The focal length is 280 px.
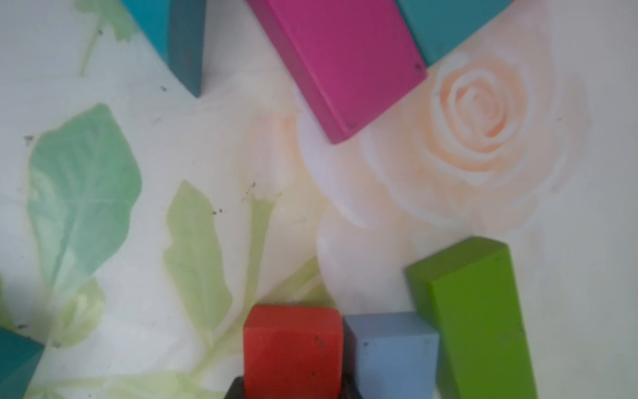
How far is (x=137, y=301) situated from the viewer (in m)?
0.084

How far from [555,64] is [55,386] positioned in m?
0.202

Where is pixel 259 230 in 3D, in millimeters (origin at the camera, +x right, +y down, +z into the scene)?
(-21, 10, 92)

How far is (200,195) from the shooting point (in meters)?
0.087

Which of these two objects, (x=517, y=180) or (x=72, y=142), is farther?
(x=517, y=180)

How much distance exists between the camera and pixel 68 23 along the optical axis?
0.075 m

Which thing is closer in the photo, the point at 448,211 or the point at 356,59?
the point at 356,59

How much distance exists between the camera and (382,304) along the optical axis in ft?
0.343

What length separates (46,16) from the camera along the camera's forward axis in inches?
2.90

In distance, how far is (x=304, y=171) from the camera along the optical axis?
0.308 ft

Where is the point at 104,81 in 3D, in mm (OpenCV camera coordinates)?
(-63, -32, 78)

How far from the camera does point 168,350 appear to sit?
3.46 inches

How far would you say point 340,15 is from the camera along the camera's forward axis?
0.080 meters

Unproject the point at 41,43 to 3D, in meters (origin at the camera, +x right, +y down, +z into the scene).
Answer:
(-0.078, -0.041, 0.074)

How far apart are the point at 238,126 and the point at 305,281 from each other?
0.054m

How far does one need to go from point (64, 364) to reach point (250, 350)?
0.066 m

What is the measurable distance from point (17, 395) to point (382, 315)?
124mm

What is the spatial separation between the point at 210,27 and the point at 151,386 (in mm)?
112

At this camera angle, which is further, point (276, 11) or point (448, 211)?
point (448, 211)

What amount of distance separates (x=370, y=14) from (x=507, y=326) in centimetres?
10.5

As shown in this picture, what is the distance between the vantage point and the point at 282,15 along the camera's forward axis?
7.5cm
